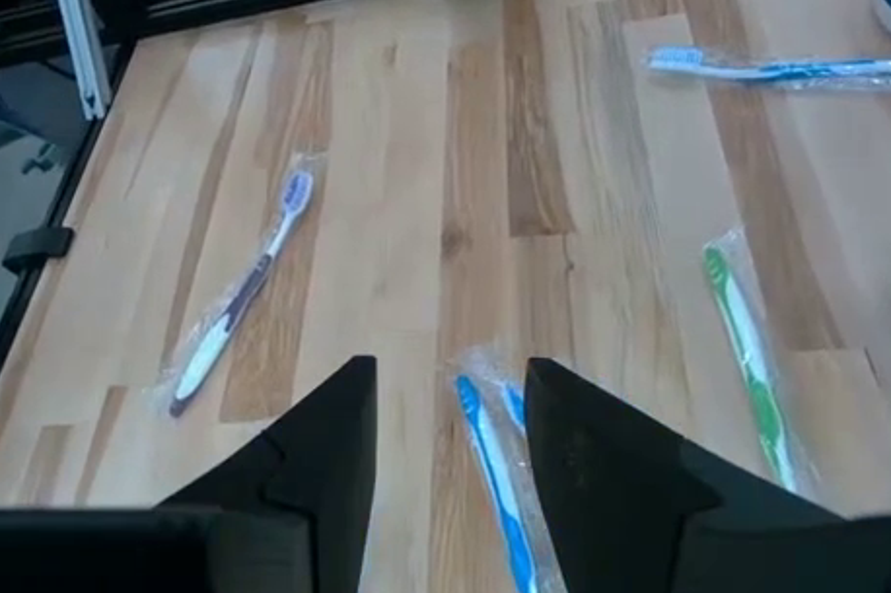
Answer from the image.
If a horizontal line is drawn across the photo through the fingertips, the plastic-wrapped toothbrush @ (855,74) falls above it.
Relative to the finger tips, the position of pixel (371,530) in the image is lower.
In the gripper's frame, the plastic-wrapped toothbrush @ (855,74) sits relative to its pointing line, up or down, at 0.04 m up.
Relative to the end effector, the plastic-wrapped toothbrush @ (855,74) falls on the right.
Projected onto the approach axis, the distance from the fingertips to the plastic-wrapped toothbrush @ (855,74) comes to 0.31 m.
